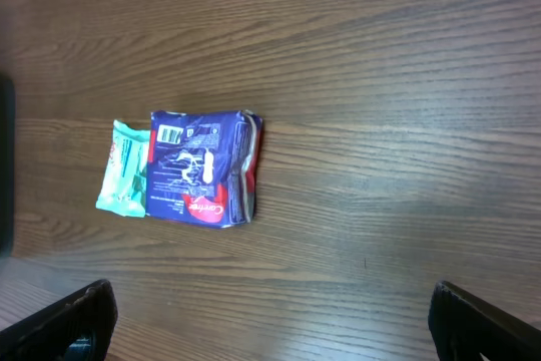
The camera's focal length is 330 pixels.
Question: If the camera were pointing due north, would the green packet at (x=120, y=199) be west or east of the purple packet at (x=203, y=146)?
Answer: west

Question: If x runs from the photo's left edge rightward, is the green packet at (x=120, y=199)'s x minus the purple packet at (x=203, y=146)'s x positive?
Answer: no

